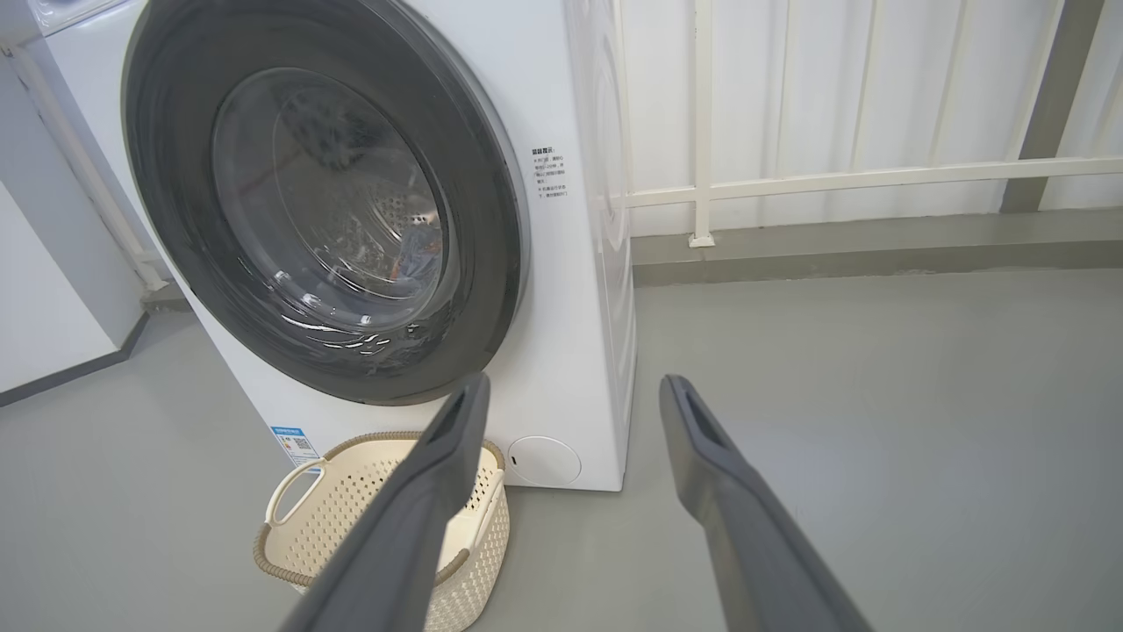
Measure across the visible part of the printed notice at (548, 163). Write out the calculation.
Real span ≈ 4.5 cm
Opposite edges: (547, 146), (552, 197)
Span in the image = √((552 − 547)² + (197 − 146)²) = 51 px
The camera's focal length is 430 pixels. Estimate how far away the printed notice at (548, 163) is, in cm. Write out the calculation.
Distance from the camera = focal length × real span / span in the image = 430 × 4.5 / 51 = 37.9 cm
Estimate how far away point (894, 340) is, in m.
0.853
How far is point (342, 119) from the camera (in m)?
0.472
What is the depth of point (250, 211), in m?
0.521
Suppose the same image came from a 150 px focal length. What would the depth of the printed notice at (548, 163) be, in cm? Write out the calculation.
Distance from the camera = focal length × real span / span in the image = 150 × 4.5 / 51 = 13.2 cm
